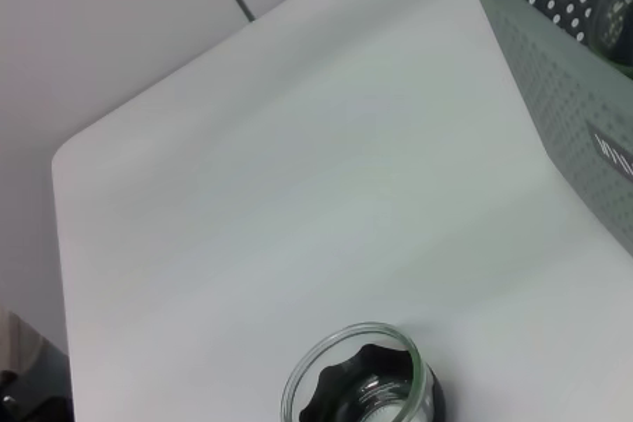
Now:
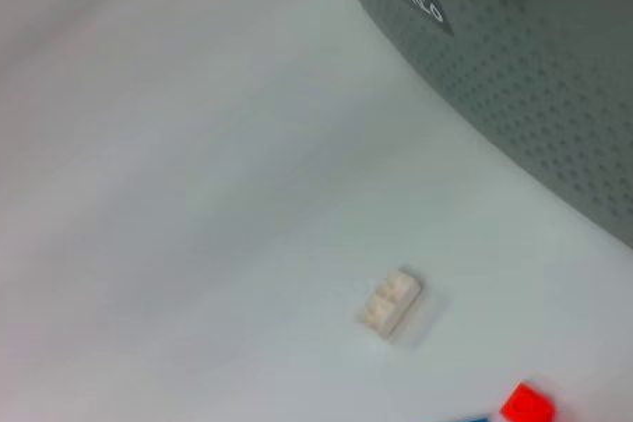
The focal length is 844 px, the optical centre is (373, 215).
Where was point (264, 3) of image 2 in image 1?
[443, 138]
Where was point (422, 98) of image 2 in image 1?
[610, 255]
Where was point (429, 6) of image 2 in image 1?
out of view
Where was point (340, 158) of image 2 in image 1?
[517, 309]
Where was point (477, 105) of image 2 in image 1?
out of view
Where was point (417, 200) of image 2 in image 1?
[602, 367]
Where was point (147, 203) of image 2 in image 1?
[313, 330]
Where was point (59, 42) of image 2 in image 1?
[239, 158]
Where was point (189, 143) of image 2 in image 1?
[359, 273]
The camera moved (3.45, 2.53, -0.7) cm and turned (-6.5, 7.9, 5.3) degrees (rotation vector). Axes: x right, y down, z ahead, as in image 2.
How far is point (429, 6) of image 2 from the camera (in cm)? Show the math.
Match in image 1: out of view, so can't triangulate
Depth ≈ 35.1 cm
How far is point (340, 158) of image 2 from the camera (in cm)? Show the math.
Match in image 1: (517, 309)
Lens distortion: small
With the camera's turn undone = (517, 309) rotated by (6.5, -7.9, -5.3) degrees = (402, 204)
Shift in x = 402 − 340 = 62 px
Pixels from centre = 402 − 373 = 29 px
Depth = (focal length × move right − pixels from centre × move ahead) / shift = (844 × 3.45 − 29 × (-0.7)) / 62 = (2911.8 − (-20.3)) / 62 = 2932.1 / 62 = 47.3 cm
